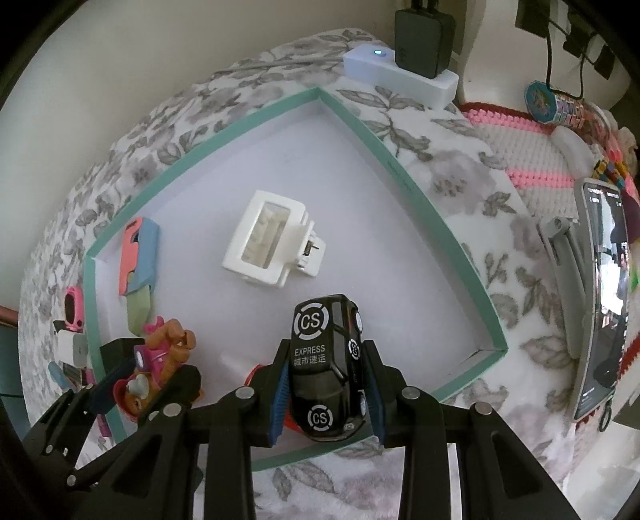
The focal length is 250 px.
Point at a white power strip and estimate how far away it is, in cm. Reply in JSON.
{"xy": [401, 82], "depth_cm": 16.6}
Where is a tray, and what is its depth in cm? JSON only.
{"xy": [392, 255], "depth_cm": 14.4}
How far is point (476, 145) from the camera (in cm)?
15.5
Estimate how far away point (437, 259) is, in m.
0.137
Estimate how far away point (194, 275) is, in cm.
16.5
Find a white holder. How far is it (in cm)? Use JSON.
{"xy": [274, 239], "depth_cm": 13.3}
